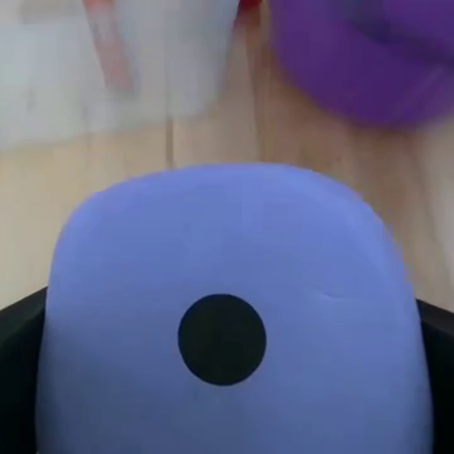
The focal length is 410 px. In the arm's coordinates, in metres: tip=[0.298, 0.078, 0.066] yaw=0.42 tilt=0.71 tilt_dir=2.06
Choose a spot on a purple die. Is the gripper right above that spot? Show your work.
Purple die: pixel (232, 317)
Going straight down, the gripper lands at: (222, 298)
Error right in the image ~ 0.000 m
Error up in the image ~ -0.010 m
Image right, in the arm's axes = (cos(yaw), sin(yaw)) = (cos(0.42), sin(0.42)) = (0.913, 0.408)
Image up, in the arm's axes = (-sin(yaw), cos(yaw)) = (-0.408, 0.913)
Move = error right * image right + error up * image up = 0.000 * (0.913, 0.408) + (-0.010) * (-0.408, 0.913) = (0.004, -0.009) m
Target = tip + move = (0.298, 0.078) + (0.004, -0.009) = (0.302, 0.069) m
Length of the move = sqrt(0.004**2 + (-0.009)**2) = 0.010 m
Lined up (within 0.02 m)? 0.010 < 0.02, so yes
